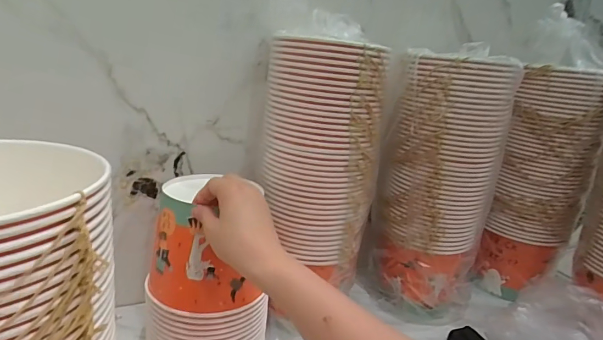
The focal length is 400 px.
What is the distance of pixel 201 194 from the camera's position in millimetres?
451

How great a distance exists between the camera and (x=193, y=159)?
0.62 metres

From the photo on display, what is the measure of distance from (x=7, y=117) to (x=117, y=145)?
0.431 ft

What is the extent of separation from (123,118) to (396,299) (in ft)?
1.72

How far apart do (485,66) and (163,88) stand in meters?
0.46

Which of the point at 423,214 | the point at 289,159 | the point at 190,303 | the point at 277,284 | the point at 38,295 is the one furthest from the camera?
the point at 423,214

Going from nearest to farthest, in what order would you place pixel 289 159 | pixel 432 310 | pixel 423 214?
pixel 289 159, pixel 423 214, pixel 432 310

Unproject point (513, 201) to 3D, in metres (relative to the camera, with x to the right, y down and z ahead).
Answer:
(0.378, 0.055, 0.708)

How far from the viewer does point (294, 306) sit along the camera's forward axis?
347 mm

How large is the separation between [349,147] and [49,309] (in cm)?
37.9

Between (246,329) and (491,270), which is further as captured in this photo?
(491,270)

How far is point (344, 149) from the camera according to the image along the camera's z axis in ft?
1.74

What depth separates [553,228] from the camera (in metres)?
0.70

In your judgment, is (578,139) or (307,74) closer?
(307,74)

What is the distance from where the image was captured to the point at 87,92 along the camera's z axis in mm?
536

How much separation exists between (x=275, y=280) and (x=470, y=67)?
0.41m

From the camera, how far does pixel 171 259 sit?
0.47 meters

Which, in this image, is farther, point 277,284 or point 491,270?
point 491,270

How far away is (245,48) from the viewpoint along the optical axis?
0.60m

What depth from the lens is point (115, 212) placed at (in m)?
0.59

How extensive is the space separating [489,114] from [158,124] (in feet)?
1.61

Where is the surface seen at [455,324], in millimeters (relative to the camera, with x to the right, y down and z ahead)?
(261, 261, 674)

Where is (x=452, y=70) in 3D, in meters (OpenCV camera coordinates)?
(0.216, -0.142, 0.570)
